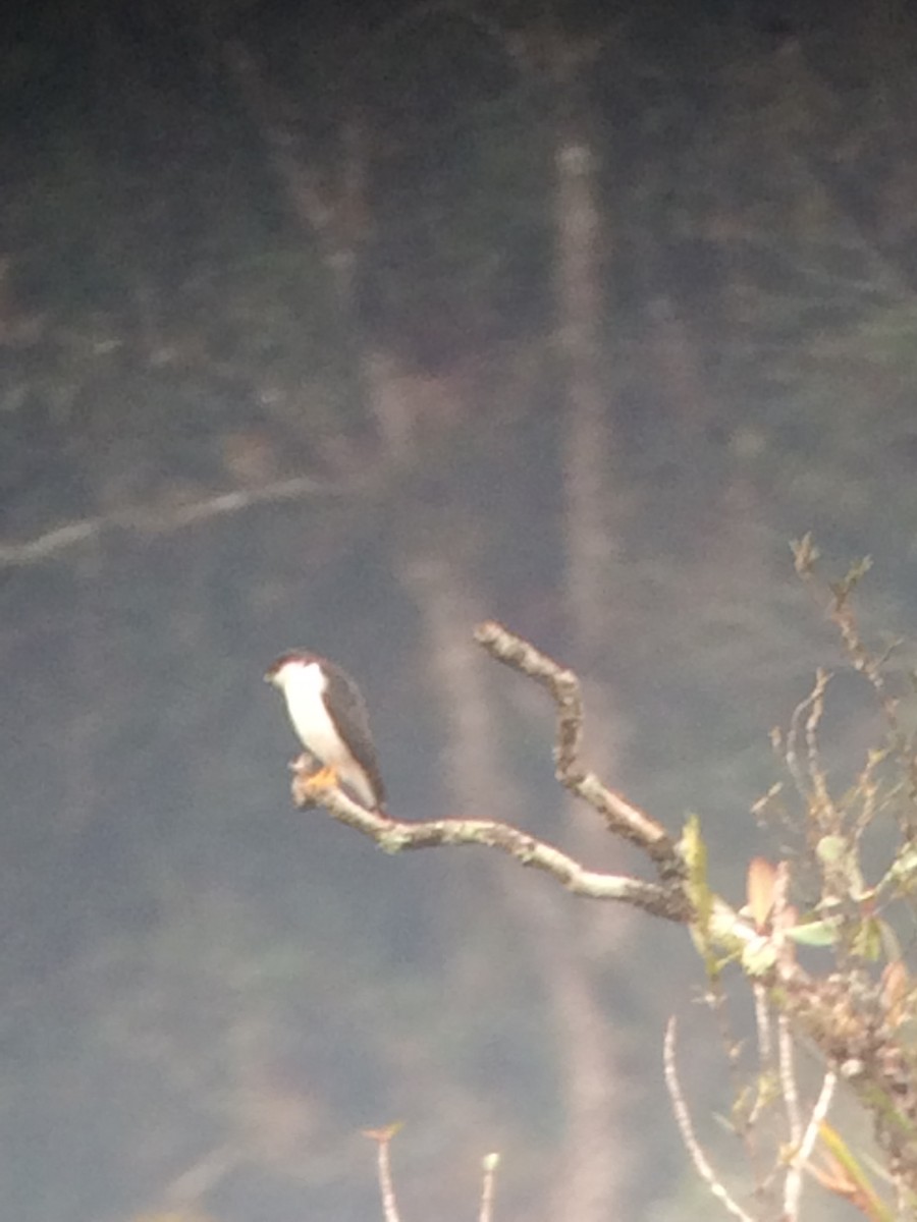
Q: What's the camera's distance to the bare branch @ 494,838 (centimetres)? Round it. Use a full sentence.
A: The z-distance from the camera to the bare branch @ 494,838 is 386 centimetres.
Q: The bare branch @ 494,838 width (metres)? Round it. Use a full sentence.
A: From the image, the width of the bare branch @ 494,838 is estimated at 0.04 metres.
